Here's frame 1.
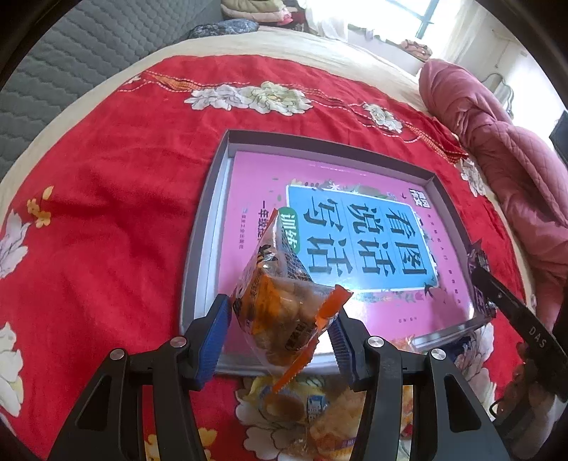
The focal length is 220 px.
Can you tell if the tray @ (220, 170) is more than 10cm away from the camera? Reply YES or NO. YES.
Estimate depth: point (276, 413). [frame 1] It's roughly 10.4cm from the lens.
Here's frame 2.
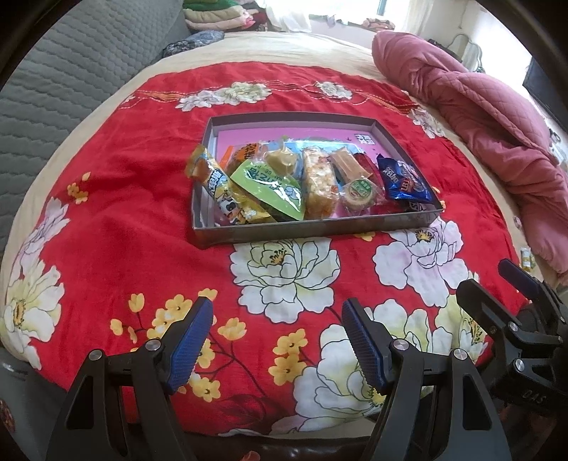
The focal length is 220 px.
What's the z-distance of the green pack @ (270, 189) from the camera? It's roughly 21.0cm from the lens.
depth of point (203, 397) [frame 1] 10.9cm from the camera.
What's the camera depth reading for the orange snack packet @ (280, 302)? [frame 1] Around 8.7cm.
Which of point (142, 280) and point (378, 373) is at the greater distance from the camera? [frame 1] I think point (142, 280).
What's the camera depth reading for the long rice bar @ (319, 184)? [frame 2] I'd say 20.3cm.
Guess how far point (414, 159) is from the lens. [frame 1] The camera is 30.8cm from point (414, 159).
